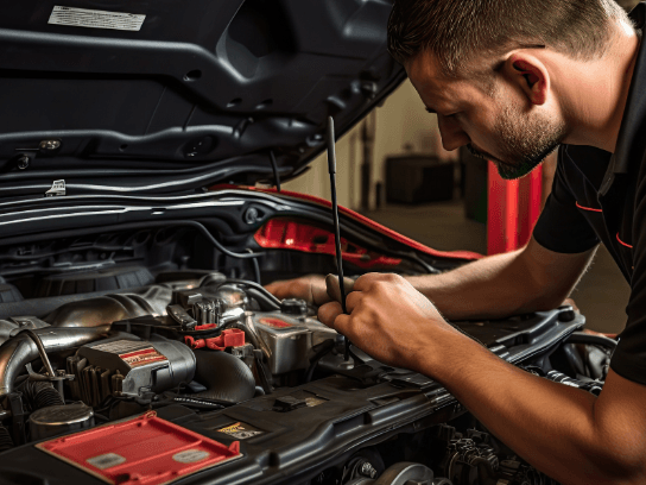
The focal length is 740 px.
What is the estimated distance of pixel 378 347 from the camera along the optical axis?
3.74 ft

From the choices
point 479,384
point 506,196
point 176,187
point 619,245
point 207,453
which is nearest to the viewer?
point 207,453

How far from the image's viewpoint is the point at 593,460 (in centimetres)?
95

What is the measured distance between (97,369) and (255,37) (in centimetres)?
93

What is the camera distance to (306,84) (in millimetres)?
1913

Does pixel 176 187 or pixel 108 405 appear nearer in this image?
pixel 108 405

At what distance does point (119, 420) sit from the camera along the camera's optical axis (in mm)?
967

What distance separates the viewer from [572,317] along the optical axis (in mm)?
1638

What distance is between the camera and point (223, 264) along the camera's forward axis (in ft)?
6.74

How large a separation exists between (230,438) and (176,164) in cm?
118

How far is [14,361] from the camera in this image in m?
1.13

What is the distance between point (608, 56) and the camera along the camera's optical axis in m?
1.05

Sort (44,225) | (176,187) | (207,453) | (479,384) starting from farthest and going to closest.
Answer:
(176,187) > (44,225) > (479,384) > (207,453)

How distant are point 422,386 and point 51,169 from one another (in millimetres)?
1056

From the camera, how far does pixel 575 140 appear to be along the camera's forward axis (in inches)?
45.4

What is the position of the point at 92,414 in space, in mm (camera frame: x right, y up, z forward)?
(-308, -229, 980)

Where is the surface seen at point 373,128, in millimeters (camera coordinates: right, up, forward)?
(532, 1193, 7802)

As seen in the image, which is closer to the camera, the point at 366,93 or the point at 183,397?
the point at 183,397

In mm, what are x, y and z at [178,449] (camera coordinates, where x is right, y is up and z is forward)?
(-172, -248, 878)

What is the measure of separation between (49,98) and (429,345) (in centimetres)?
96

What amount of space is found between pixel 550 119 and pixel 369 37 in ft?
2.88

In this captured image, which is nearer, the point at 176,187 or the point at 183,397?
the point at 183,397

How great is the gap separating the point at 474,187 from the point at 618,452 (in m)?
6.17
